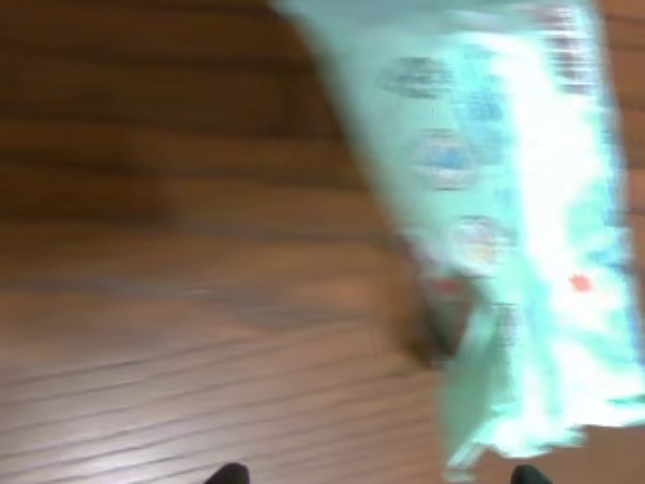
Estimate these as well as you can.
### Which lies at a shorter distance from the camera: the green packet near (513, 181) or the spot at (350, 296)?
the green packet near (513, 181)

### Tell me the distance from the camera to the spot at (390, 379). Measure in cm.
16.6 centimetres

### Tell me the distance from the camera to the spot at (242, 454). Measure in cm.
15.4 centimetres

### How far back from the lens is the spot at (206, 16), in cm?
14.1 centimetres

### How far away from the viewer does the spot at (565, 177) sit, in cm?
14.3 centimetres

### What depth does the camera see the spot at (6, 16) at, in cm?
12.9 centimetres

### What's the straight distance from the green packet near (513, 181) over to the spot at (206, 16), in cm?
7.6 centimetres

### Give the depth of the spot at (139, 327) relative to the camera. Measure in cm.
14.3 centimetres

